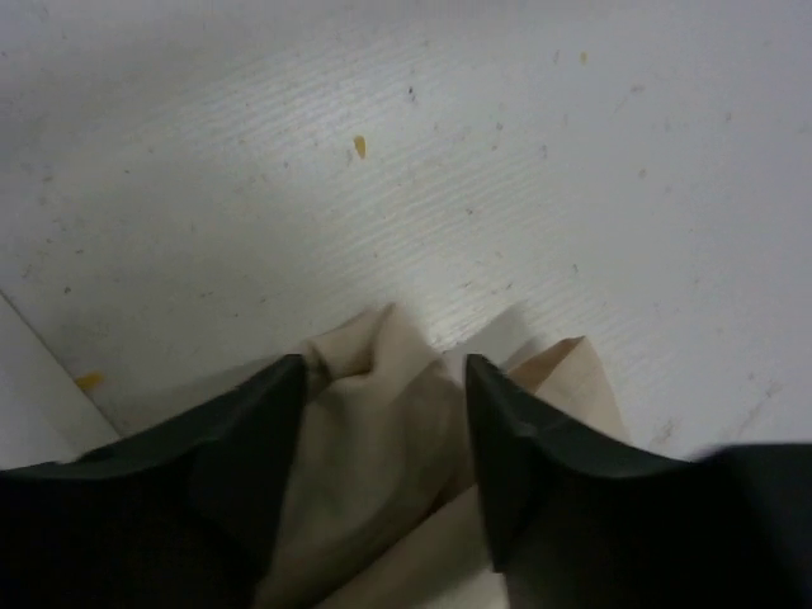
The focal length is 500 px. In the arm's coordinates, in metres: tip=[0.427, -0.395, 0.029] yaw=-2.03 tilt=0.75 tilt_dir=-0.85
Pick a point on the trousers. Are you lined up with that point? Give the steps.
Trousers: pixel (381, 444)
Spot straight below the gripper: (382, 358)
Gap right in the image: about -0.004 m
Gap up in the image: about -0.024 m
Image right, in the arm's axes = (cos(yaw), sin(yaw)) = (cos(-2.03), sin(-2.03)) = (-0.443, -0.896)
Image up, in the arm's axes = (-sin(yaw), cos(yaw)) = (0.896, -0.443)
Move = gap right * image right + gap up * image up = -0.004 * (-0.443, -0.896) + (-0.024) * (0.896, -0.443) = (-0.020, 0.014) m
Goal = tip + move = (0.427, -0.395) + (-0.020, 0.014) = (0.407, -0.381) m
Distance to move = sqrt((-0.020)^2 + 0.014^2) = 0.024 m
Lined up (within 0.02 m)? 0.024 >= 0.02, so no
